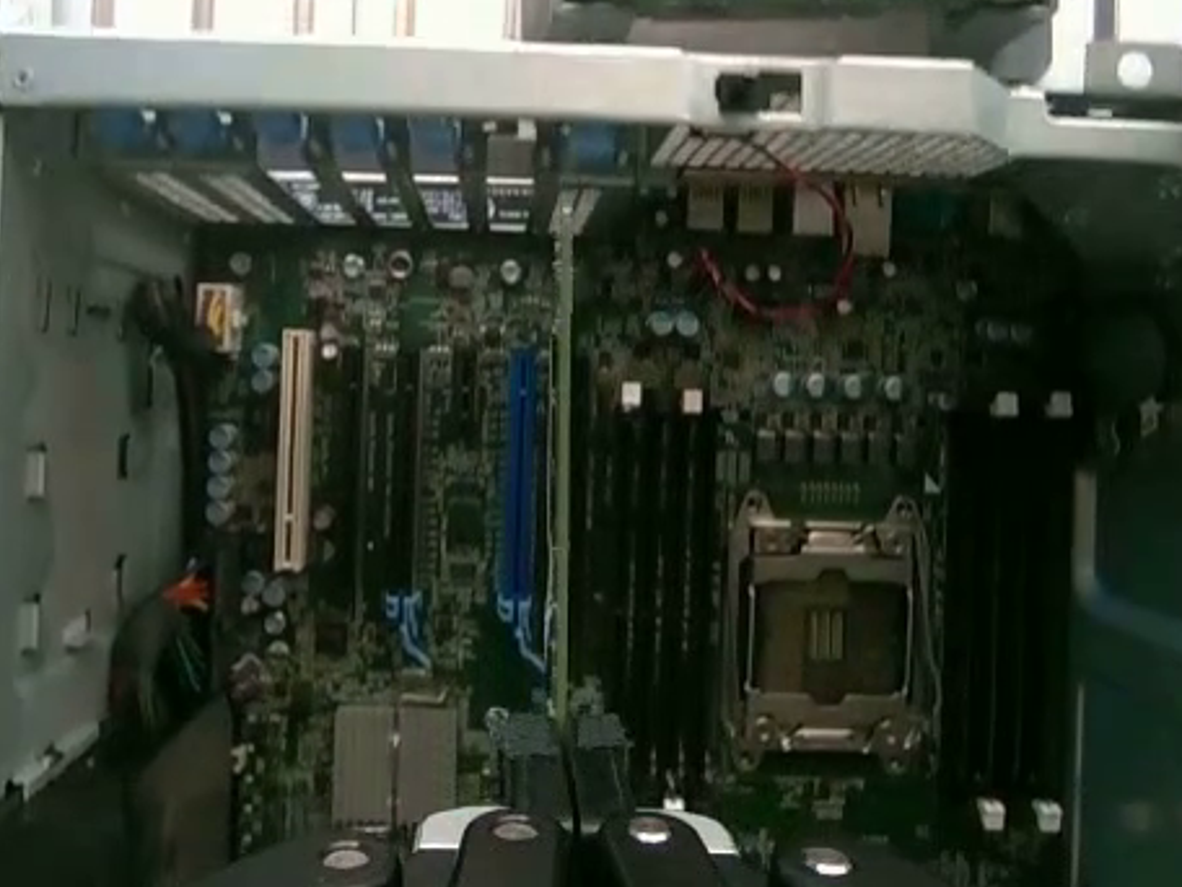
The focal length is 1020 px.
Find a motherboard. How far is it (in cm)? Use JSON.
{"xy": [633, 470], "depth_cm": 37.5}
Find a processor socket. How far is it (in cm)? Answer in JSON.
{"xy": [817, 595], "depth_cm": 37.4}
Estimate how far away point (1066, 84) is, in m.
0.25
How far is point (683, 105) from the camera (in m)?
0.23
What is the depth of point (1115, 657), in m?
0.35
